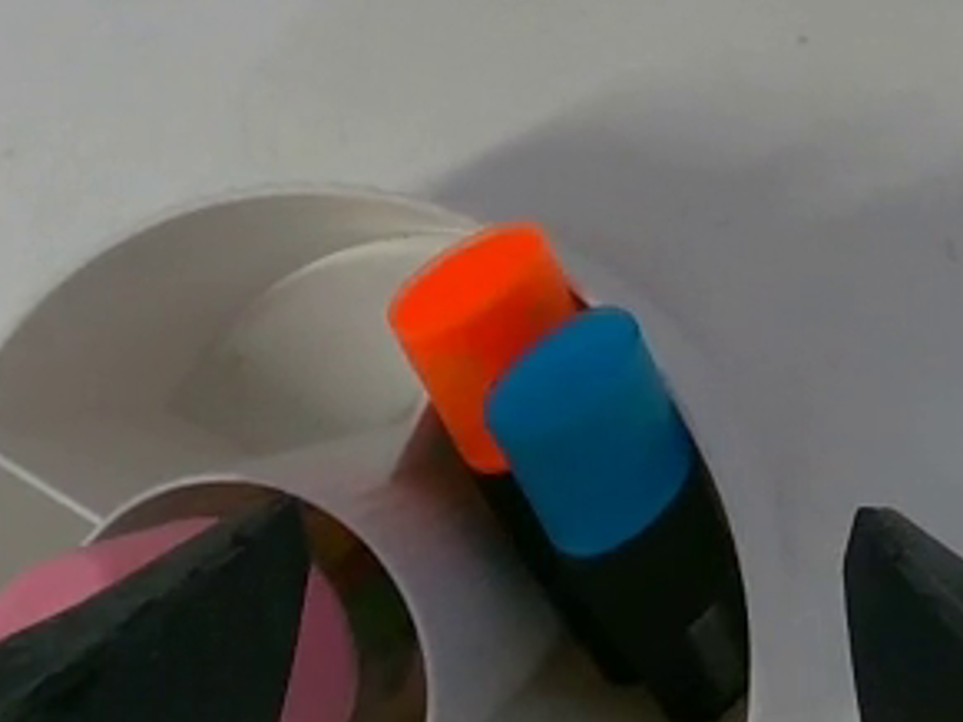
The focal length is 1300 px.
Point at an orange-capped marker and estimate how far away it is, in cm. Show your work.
Position in the image: (484, 326)
Edges: (425, 390), (580, 300)
Span in the image = sqrt((580 - 425)^2 + (390 - 300)^2) = 179 px
True span ≈ 2.6 cm
Depth = focal length * true span / span in the image = 1300 * 2.6 / 179 = 18.9 cm
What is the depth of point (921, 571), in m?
0.121
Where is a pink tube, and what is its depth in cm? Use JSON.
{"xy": [329, 667], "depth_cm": 17.1}
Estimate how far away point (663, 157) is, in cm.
28.8
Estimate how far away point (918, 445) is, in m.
0.279
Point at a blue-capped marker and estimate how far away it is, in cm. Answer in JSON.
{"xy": [590, 435], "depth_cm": 18.3}
